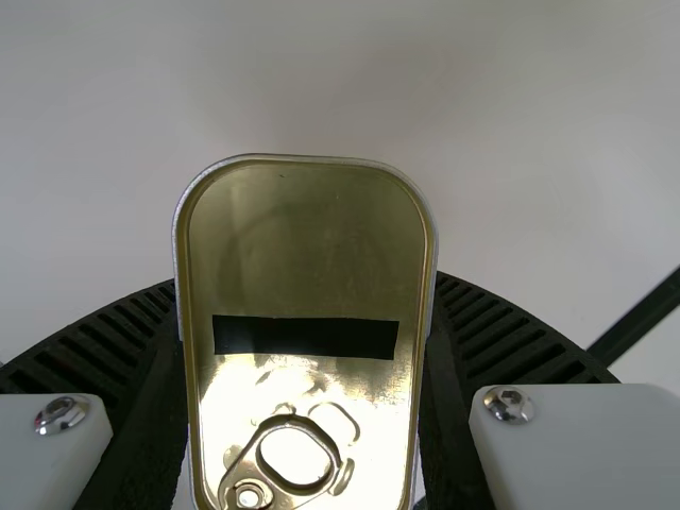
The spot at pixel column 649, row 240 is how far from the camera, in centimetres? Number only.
20.6
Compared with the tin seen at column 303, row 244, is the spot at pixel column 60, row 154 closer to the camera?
No
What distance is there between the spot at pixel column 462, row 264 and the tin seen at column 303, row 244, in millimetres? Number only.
136
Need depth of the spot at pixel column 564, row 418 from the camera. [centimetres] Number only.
6.1
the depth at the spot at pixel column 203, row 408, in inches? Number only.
3.6
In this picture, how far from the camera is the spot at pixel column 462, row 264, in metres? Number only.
0.204
